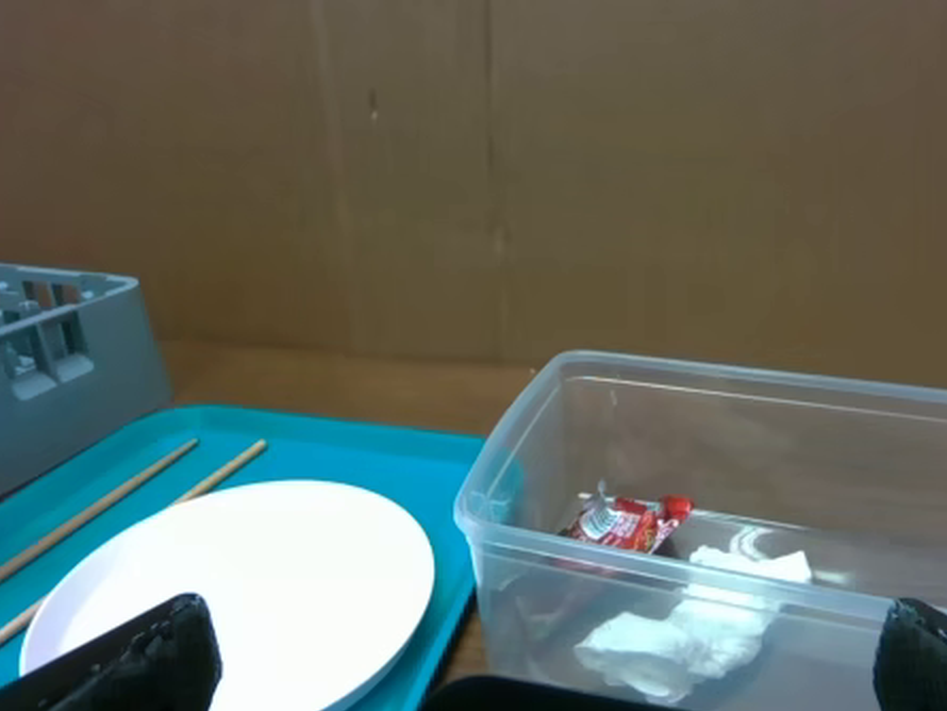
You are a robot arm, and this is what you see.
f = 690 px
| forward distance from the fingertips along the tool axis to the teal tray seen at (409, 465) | 34.0 cm |
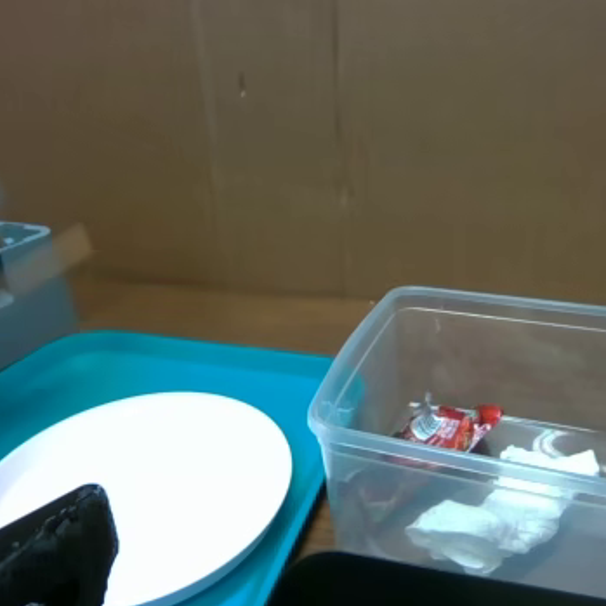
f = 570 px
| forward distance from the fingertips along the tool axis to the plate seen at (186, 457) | 23.0 cm |
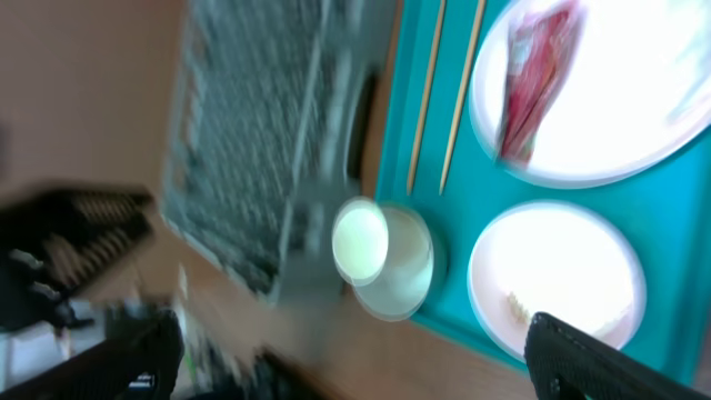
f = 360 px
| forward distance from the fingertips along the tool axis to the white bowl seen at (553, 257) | 18.0 cm |
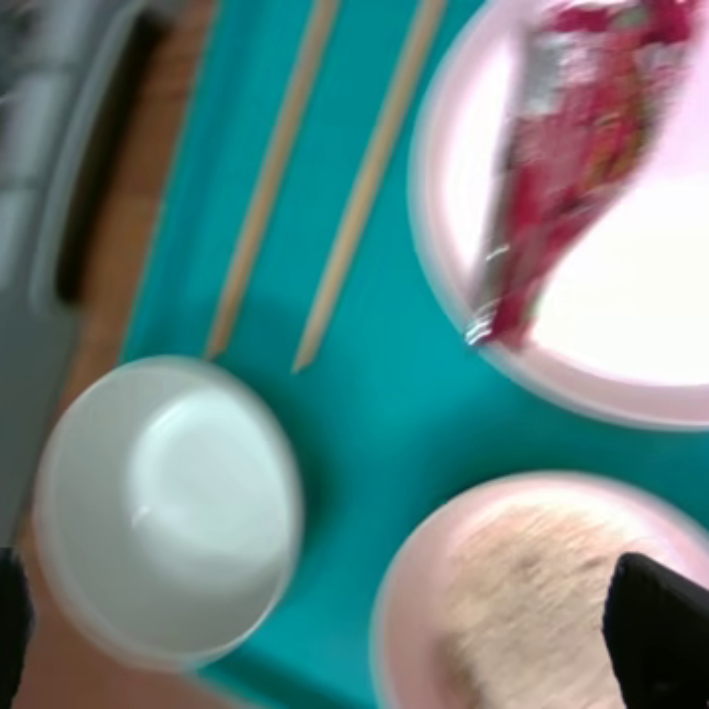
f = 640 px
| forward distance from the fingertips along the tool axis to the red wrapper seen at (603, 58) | 18.4 cm |
